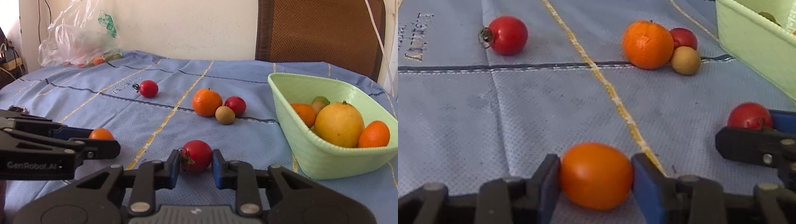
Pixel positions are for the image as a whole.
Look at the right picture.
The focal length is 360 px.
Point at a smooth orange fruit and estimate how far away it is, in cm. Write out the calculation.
Position in the image: (597, 175)
Edge pixels: (597, 142), (597, 211)
Span in the image = 211 - 142 = 69 px
True span ≈ 2.8 cm
Depth = focal length * true span / span in the image = 360 * 2.8 / 69 = 14.6 cm
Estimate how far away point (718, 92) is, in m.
0.259
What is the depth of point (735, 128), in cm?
18.5
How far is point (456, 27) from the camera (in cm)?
28.0
